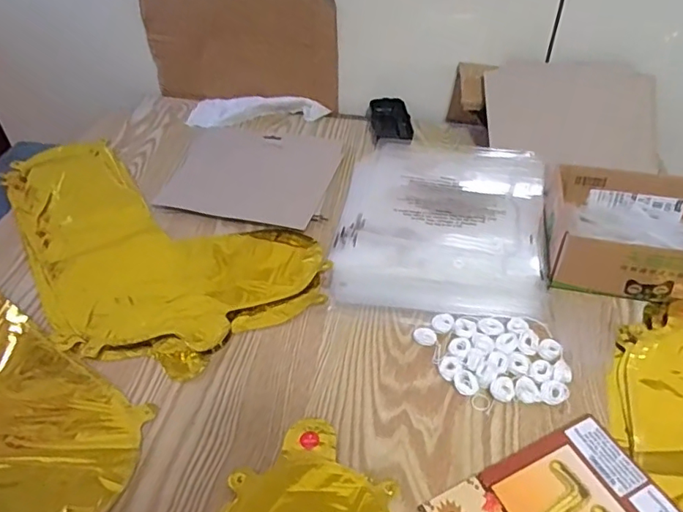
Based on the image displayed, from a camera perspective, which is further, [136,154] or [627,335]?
[136,154]

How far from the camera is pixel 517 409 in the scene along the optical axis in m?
0.436

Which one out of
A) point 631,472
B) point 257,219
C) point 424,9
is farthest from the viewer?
point 424,9

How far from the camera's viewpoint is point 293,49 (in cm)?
78.2

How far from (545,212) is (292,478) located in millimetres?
396

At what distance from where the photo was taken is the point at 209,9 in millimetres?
769

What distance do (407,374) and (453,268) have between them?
13.5cm

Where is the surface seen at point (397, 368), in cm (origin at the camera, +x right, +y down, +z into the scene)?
(5.0, 10.0, 47.0)

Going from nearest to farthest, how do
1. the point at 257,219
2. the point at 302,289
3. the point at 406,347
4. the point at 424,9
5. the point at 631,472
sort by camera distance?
the point at 631,472 < the point at 406,347 < the point at 302,289 < the point at 257,219 < the point at 424,9

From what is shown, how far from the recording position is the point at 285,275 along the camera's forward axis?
548mm

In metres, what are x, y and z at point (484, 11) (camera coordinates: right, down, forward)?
(0.195, -0.333, 0.718)

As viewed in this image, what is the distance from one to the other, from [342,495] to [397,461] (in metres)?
0.049

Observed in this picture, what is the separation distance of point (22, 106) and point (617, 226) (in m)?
1.154

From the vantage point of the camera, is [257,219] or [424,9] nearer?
[257,219]

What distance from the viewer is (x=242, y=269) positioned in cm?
55.6

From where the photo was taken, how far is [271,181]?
671 millimetres

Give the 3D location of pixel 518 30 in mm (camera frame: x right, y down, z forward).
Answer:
(243, -309, 722)

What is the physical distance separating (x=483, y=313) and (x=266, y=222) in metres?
0.278

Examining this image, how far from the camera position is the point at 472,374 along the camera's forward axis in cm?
45.0

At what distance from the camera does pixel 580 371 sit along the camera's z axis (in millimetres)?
462

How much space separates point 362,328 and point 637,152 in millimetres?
456

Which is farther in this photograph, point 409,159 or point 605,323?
point 409,159

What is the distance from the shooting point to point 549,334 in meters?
0.489
